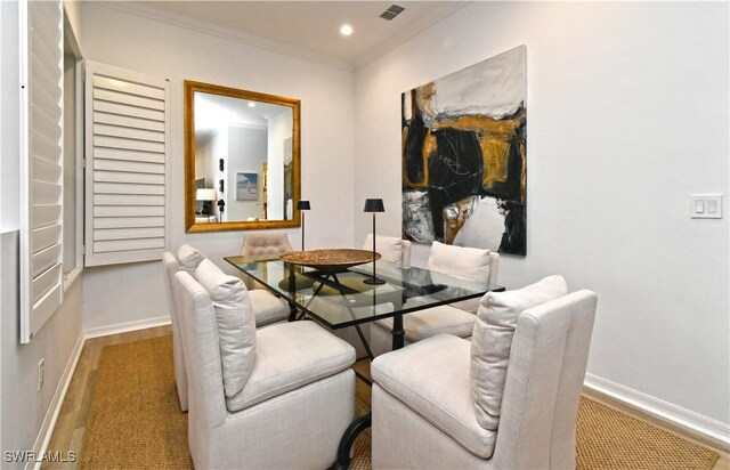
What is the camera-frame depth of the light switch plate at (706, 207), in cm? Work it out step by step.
Opposite edges: (689, 206), (722, 206)
Physical size parallel to the image plane ≈ 16.9 cm
Apparent size = 722 - 689 = 33 px
Focal length ≈ 360 px
Depth = focal length * physical size / apparent size = 360 * 16.9 / 33 = 184.4 cm
